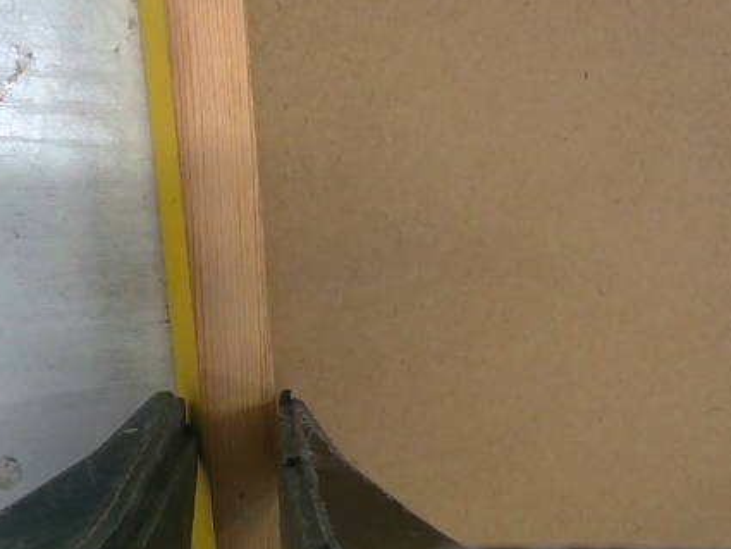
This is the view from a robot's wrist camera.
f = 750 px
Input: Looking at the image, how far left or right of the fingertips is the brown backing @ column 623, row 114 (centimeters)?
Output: Best guess: 9.1 centimeters to the right.
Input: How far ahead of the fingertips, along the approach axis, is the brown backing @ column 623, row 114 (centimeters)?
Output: Approx. 6.9 centimeters.
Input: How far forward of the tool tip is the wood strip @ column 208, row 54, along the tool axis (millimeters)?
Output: About 42 millimeters along the axis.
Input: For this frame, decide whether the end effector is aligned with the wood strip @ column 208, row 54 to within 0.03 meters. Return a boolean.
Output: false
